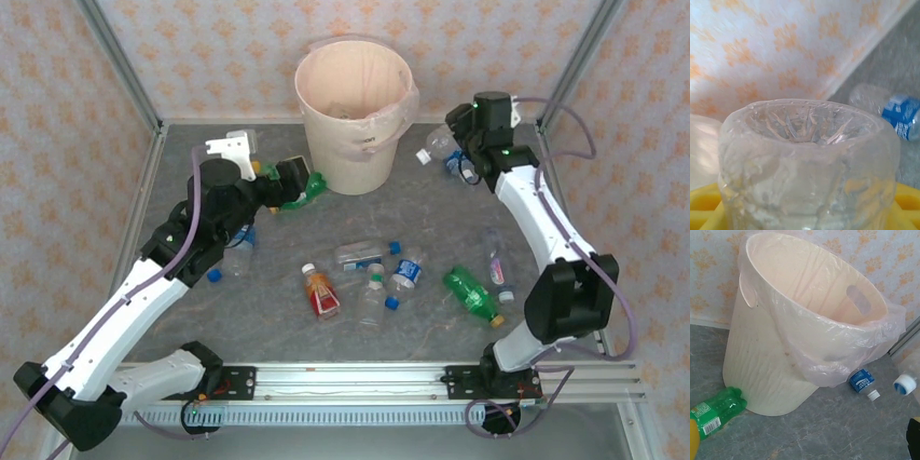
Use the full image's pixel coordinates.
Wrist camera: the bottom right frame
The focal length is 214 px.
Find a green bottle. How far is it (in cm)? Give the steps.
Pixel: (715, 412)
Edges: (707, 400), (724, 425)
Size in pixels = sqrt((724 - 707)^2 + (425 - 400)^2) = 30 px
Real size ≈ 5.5 cm
Depth = focal length * real size / size in pixels = 214 * 5.5 / 30 = 39.2 cm
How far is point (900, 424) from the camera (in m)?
0.634
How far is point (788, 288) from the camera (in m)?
0.501
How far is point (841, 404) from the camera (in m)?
0.585
